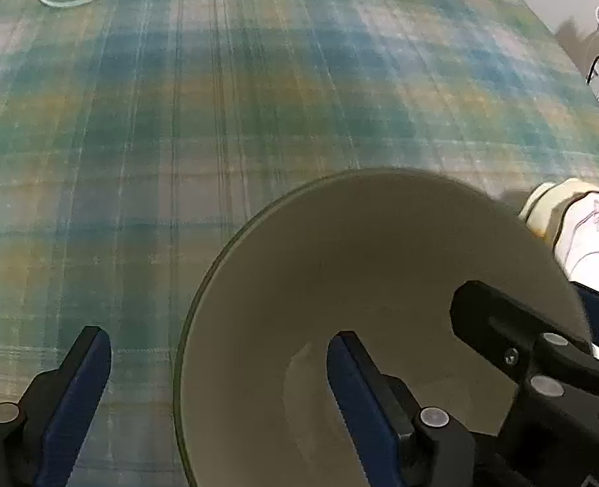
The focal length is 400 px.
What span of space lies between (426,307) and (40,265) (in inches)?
7.55

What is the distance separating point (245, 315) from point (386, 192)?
0.189 feet

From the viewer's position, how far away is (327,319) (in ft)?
0.467

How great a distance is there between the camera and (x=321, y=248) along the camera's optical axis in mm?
128

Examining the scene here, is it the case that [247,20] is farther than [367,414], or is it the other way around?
[247,20]

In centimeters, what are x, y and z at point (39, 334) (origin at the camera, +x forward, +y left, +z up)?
(17.1, 13.0, -4.9)

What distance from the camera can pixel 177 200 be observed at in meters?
0.218

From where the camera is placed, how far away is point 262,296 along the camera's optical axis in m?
0.116

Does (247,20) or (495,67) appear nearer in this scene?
(247,20)

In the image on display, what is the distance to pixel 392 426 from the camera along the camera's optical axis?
0.251 ft

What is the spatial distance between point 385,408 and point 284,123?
209mm

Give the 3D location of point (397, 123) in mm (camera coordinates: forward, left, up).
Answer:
(275, -73, 84)

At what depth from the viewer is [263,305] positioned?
0.117 m

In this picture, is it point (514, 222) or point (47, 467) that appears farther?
point (514, 222)

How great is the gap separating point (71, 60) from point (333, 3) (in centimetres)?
24.5

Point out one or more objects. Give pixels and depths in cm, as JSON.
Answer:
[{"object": "desk", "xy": [212, 84], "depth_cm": 26.3}]

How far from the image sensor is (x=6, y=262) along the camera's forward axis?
18.2cm

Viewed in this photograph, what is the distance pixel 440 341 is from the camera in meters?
0.148
